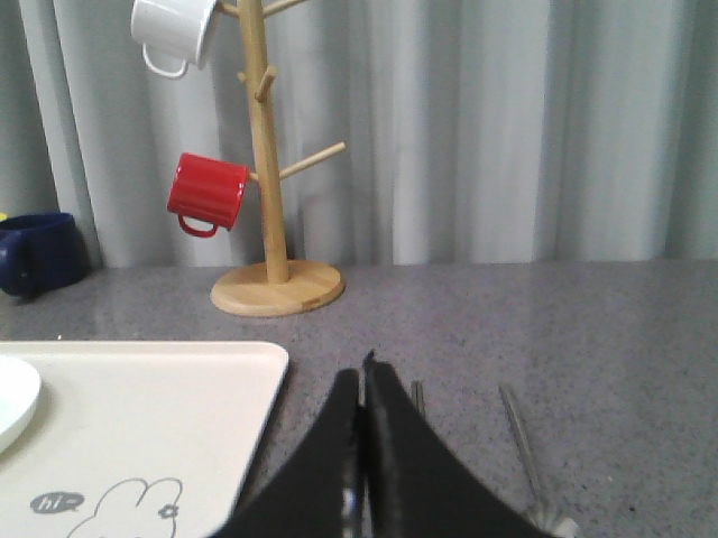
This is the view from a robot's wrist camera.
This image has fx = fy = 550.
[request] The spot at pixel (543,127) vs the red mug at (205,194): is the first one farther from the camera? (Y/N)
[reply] Y
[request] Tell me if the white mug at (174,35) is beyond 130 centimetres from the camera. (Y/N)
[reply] N
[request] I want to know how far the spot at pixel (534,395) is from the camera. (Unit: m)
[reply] about 0.425 metres
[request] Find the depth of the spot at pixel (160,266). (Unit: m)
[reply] about 0.730 metres
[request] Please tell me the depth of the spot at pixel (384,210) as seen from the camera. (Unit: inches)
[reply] about 27.7 inches
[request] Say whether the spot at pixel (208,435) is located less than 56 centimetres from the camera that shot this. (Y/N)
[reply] Y
